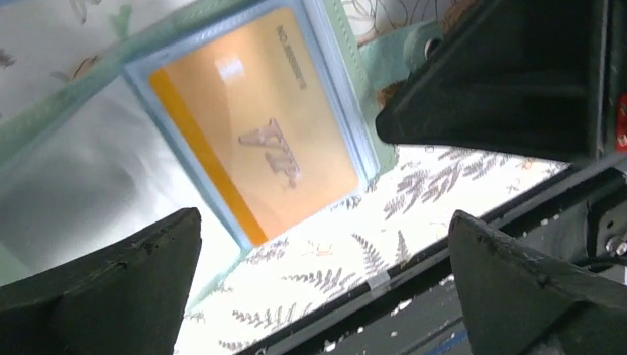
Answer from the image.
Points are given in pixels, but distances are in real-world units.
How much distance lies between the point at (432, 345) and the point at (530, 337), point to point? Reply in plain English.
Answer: The distance from the point at (432, 345) to the point at (530, 337) is 0.227 m.
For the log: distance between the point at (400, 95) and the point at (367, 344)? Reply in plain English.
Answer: The real-world distance between the point at (400, 95) and the point at (367, 344) is approximately 0.172 m.
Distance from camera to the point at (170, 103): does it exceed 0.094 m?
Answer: yes
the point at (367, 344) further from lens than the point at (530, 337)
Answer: yes
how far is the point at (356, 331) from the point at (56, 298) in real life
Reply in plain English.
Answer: distance from the point at (56, 298) to the point at (356, 331) is roughly 0.213 m
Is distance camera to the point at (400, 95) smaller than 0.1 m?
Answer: no
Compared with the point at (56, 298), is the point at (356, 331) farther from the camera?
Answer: yes
